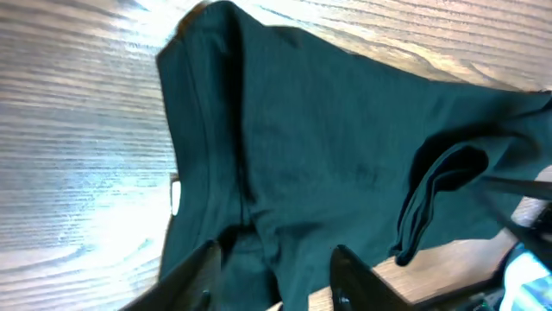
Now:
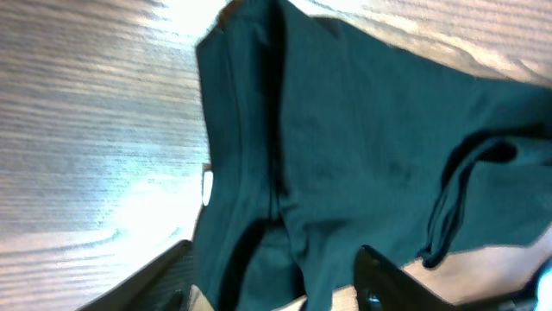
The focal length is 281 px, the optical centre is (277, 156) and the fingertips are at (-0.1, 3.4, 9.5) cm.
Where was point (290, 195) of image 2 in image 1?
[257, 201]
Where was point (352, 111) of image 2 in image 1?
[316, 116]
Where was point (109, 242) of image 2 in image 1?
[74, 258]
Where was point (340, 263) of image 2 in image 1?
[314, 264]
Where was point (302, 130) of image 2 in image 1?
[265, 138]
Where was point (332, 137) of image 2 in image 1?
[298, 142]
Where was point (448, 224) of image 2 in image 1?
[417, 221]
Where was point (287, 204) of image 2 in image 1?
[257, 210]
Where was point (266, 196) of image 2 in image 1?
[237, 203]
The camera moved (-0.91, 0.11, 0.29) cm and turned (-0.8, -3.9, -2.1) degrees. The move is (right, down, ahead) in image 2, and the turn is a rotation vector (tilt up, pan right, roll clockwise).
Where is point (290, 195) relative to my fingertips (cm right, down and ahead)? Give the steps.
In image 1: (257, 201)
Lens distortion: small, but there's too little parallax to triangulate reliably
Estimated depth ≈ 19.7 cm
Right of the camera = (x − centre x) × depth ÷ focal length = (290 − 277) × 19.7 ÷ 281 = 0.9 cm
Down from the camera = (y − centre y) × depth ÷ focal length = (195 − 156) × 19.7 ÷ 281 = 2.7 cm
Offset = (right, down, depth) − fingertips = (0.9, 2.7, 19.7) − (-0.1, 3.4, 9.5) = (1.0, -0.7, 10.2) cm
Between the fingers? no
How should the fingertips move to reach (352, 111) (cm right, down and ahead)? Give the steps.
In image 1: (316, 116)
Lens distortion: small
Corrected for the turn = (316, 116) rotated by (0.8, 3.9, 2.1) degrees = (337, 113)
Disparity in x = 337 − 352 = -15 px
Pixels from centre = 337 − 277 = 60 px
Depth = (focal length × move right − pixels from centre × move ahead) ÷ disparity = (281 × (-0.91) − 60 × 0.29) ÷ (-15) = (-255.71 − 17.4) ÷ (-15) = -273.11 ÷ (-15) = 18.2 cm
Right of the camera = (x − centre x) × depth ÷ focal length = (352 − 277) × 18.2 ÷ 281 = 4.9 cm
Down from the camera = (y − centre y) × depth ÷ focal length = (111 − 156) × 18.2 ÷ 281 = -2.9 cm
Offset = (right, down, depth) − fingertips = (4.9, -2.9, 18.2) − (-0.1, 3.4, 9.5) = (5.0, -6.3, 8.7) cm
Between the fingers? no
